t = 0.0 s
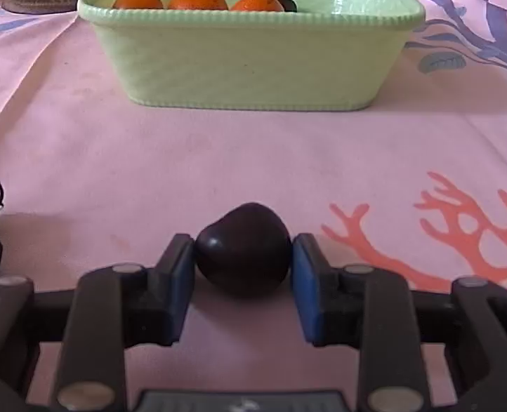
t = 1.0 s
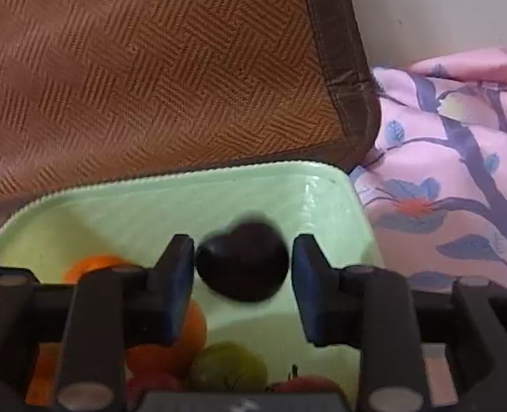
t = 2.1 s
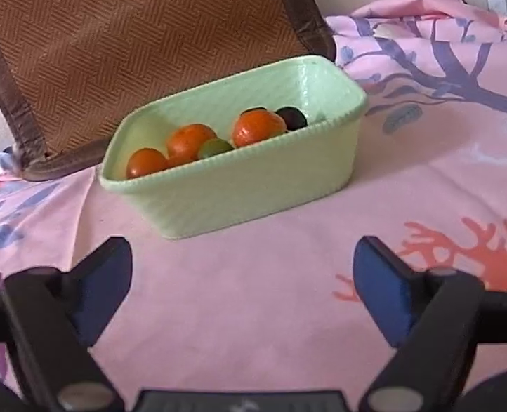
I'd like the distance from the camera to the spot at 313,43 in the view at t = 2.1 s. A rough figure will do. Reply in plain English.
574 millimetres.
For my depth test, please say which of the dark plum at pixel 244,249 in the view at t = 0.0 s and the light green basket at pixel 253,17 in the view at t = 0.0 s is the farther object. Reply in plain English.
My answer is the light green basket.
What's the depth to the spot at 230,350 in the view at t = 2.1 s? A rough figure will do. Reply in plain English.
About 240 millimetres.
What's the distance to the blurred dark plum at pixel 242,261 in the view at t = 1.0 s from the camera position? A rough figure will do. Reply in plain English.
Its depth is about 137 millimetres.
